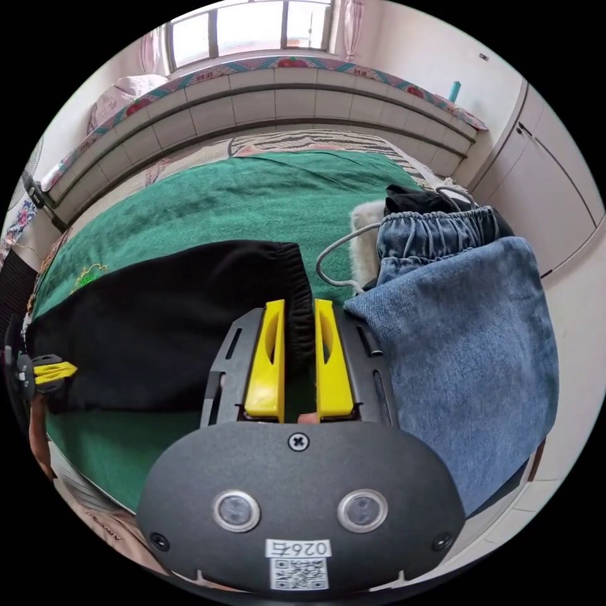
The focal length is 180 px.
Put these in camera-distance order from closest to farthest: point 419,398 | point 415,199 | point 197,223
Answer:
point 419,398
point 415,199
point 197,223

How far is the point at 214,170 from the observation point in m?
0.388

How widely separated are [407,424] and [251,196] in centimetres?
50.8

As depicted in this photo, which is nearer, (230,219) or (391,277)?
(391,277)

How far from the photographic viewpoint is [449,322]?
0.166 metres

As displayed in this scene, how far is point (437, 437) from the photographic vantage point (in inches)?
5.62

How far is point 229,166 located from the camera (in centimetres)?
39.2

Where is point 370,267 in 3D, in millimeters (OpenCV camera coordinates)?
(103, -61, 267)

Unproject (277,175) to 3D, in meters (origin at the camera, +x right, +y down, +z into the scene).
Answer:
(-0.073, -0.337, 0.384)

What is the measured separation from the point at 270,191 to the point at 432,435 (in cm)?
53.9

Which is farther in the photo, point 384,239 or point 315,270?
point 315,270

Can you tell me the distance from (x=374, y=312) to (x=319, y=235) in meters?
0.216

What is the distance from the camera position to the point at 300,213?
0.344 m

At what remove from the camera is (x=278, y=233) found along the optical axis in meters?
0.323

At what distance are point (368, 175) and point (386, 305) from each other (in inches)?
17.68

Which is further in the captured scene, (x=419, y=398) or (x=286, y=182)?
(x=286, y=182)

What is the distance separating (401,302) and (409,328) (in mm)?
29

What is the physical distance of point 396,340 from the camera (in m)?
0.163

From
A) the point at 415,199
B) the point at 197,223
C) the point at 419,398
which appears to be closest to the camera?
the point at 419,398

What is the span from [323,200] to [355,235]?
0.179 m

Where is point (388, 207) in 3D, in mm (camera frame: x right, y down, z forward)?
(131, -156, 238)

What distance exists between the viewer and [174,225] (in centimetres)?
33.5

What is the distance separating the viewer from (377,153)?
0.469 metres
